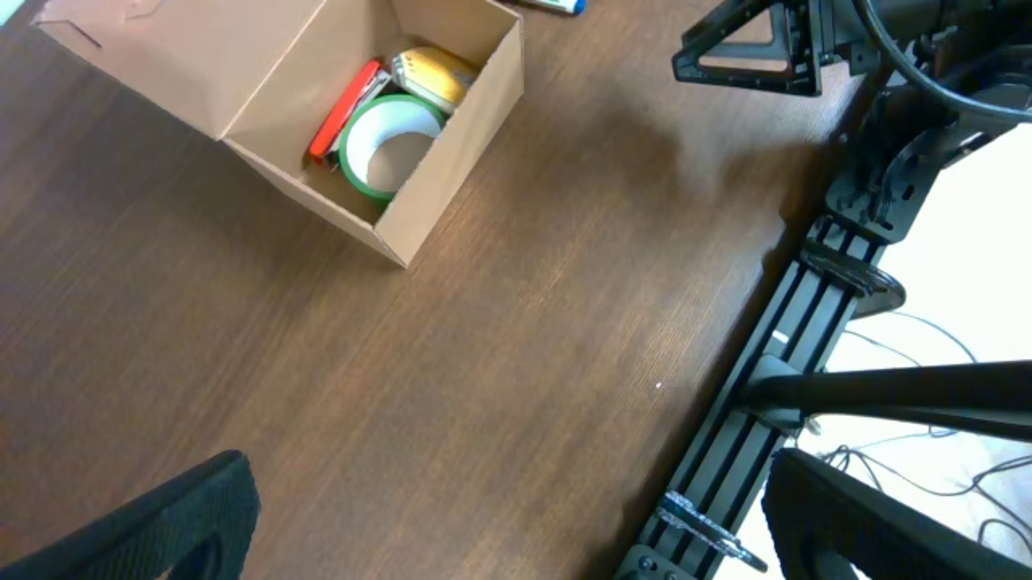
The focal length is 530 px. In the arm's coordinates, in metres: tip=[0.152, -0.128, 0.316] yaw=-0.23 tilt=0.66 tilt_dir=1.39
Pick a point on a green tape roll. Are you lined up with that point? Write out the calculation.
Green tape roll: at (395, 115)
Where the gripper would land if lowered straight down: (528, 417)
Offset right in the picture: about -0.110 m
Offset up in the picture: about 0.242 m
Picture right, in the arm's axes = (cos(yaw), sin(yaw)) = (cos(-0.23), sin(-0.23)) = (0.974, -0.228)
Picture up, in the arm's axes = (-sin(yaw), cos(yaw)) = (0.228, 0.974)
Move = offset right * picture right + offset up * picture up = -0.110 * (0.974, -0.228) + 0.242 * (0.228, 0.974) = (-0.052, 0.261) m
New position = tip + move = (0.152, -0.128) + (-0.052, 0.261) = (0.100, 0.133) m
Distance to move = sqrt((-0.052)^2 + 0.261^2) = 0.266 m
Lined up (within 0.02 m)? 0.266 >= 0.02, so no
